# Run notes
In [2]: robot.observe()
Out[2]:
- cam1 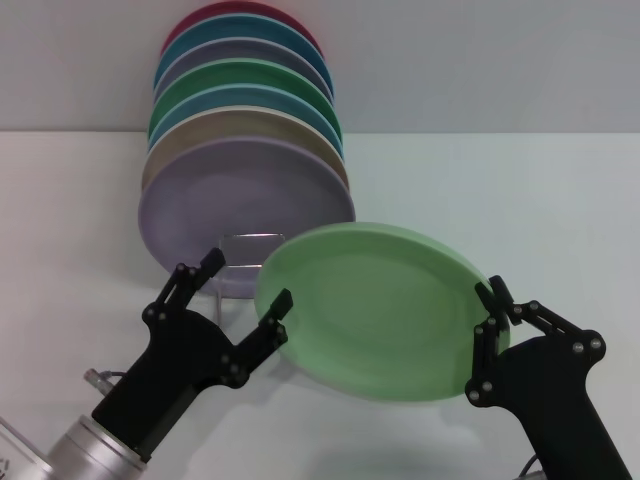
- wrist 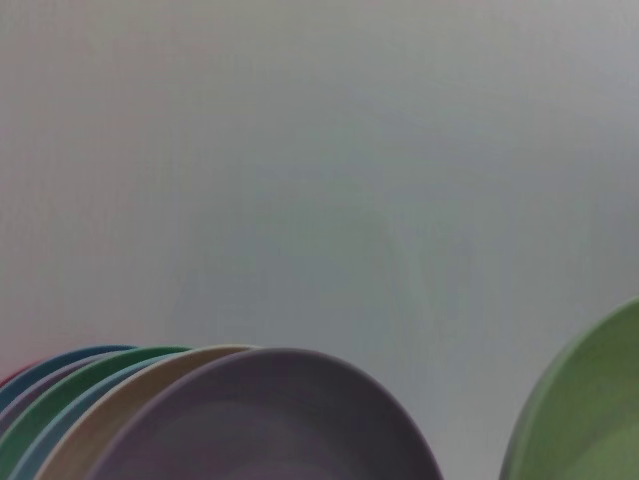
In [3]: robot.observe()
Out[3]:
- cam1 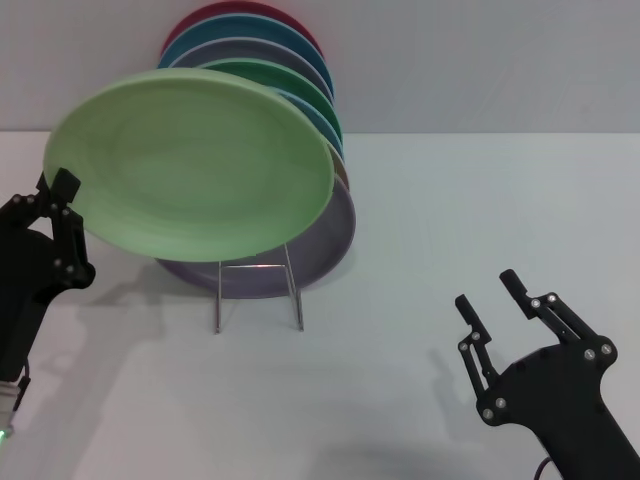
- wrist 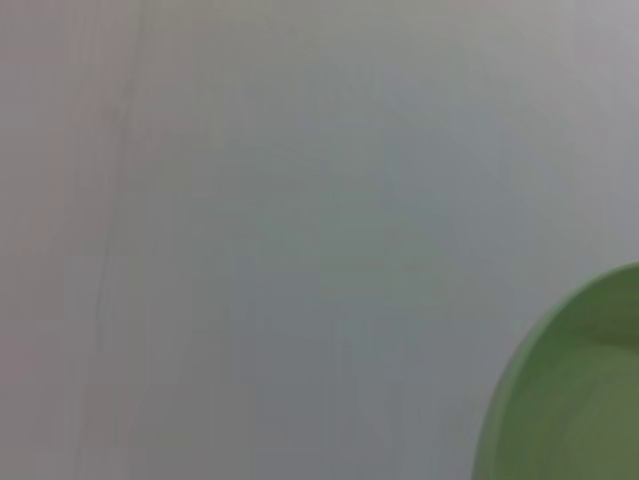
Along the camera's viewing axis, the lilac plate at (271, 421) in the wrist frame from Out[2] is 0.269 meters out.
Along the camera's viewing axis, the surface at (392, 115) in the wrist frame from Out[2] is 0.531 meters out.
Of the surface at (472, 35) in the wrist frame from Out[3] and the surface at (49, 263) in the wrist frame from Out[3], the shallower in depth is the surface at (49, 263) in the wrist frame from Out[3].
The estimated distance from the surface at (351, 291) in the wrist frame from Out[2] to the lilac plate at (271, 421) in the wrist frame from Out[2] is 0.239 meters.
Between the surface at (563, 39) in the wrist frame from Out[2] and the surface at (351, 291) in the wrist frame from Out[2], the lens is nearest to the surface at (351, 291) in the wrist frame from Out[2].
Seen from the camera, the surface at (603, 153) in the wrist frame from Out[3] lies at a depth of 0.559 meters.
